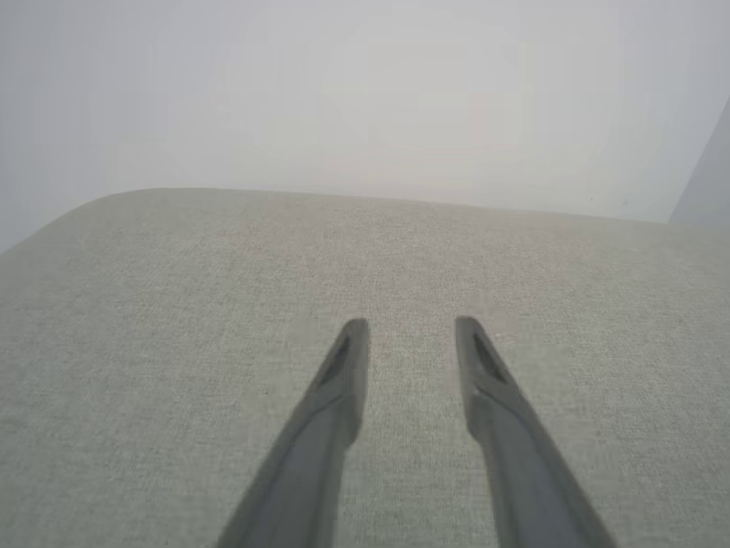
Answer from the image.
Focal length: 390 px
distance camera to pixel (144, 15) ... 56.1 cm
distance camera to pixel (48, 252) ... 38.7 cm
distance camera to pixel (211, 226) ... 41.0 cm
